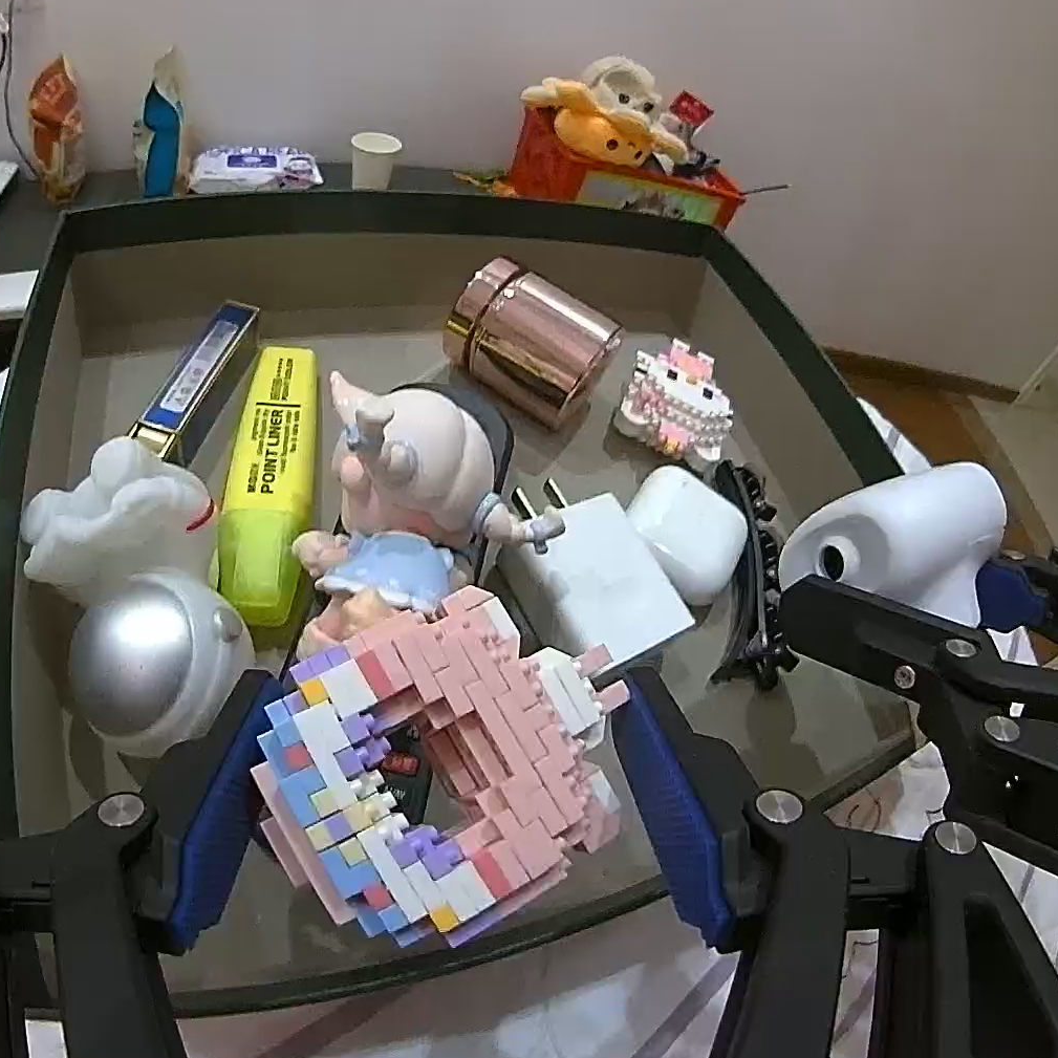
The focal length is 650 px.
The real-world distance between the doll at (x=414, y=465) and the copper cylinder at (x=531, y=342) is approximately 9 cm.
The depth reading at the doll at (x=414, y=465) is 14 cm.
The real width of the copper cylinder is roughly 6 cm.
